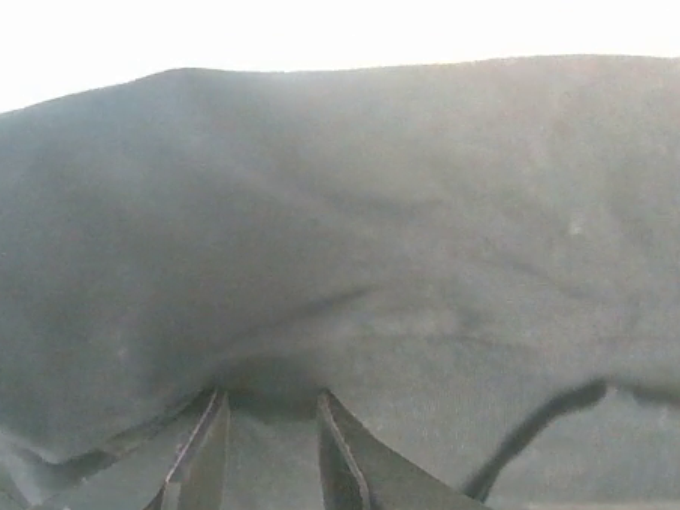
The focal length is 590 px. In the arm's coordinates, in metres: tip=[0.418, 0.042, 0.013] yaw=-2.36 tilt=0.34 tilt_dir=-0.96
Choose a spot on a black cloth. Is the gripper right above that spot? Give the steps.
Black cloth: pixel (450, 245)
Where the gripper would land: (266, 398)
Offset right in the image: about 0.042 m
Offset up in the image: about 0.040 m
Image right, in the arm's axes = (cos(yaw), sin(yaw)) = (cos(-2.36), sin(-2.36)) = (-0.710, -0.704)
Image up, in the arm's axes = (-sin(yaw), cos(yaw)) = (0.704, -0.710)
Move = offset right * image right + offset up * image up = 0.042 * (-0.710, -0.704) + 0.040 * (0.704, -0.710) = (-0.002, -0.058) m
Goal = tip + move = (0.418, 0.042) + (-0.002, -0.058) = (0.416, -0.016) m
Distance to move = sqrt((-0.002)^2 + (-0.058)^2) = 0.058 m
Lined up (within 0.02 m)? 0.058 >= 0.02, so no
